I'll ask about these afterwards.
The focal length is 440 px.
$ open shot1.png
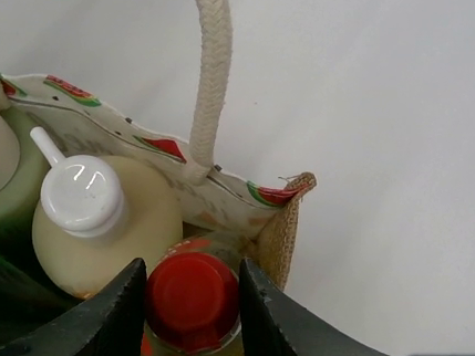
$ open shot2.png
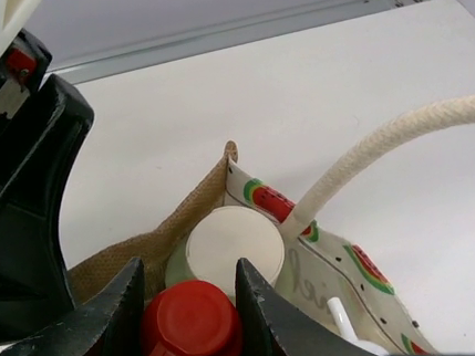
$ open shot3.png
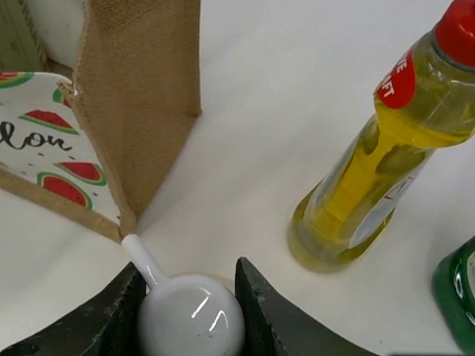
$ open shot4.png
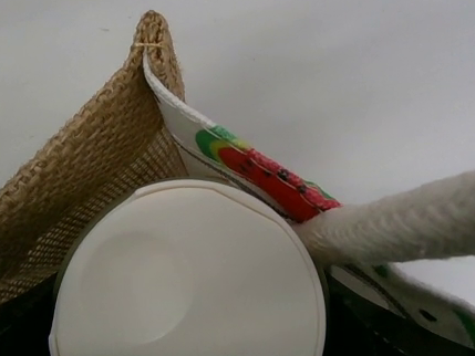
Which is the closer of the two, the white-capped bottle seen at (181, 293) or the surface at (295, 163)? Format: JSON {"value": "white-capped bottle seen at (181, 293)"}
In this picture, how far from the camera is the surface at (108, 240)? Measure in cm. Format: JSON {"value_cm": 8.4}
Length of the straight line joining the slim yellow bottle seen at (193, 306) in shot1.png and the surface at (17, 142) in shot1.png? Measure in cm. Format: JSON {"value_cm": 14.2}
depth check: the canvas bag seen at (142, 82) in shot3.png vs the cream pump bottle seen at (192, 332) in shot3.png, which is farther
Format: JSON {"value": "canvas bag"}
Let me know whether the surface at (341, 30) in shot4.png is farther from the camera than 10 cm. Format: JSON {"value": true}
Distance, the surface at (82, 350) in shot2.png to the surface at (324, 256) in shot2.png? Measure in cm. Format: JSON {"value_cm": 18.0}
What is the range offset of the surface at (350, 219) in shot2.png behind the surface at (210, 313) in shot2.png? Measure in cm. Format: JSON {"value_cm": 28.5}
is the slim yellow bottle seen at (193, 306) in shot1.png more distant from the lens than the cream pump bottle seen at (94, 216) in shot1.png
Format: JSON {"value": false}
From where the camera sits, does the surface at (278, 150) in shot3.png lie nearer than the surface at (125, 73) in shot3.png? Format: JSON {"value": false}
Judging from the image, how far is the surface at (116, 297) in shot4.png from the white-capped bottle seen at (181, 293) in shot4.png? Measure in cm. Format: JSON {"value_cm": 1.2}
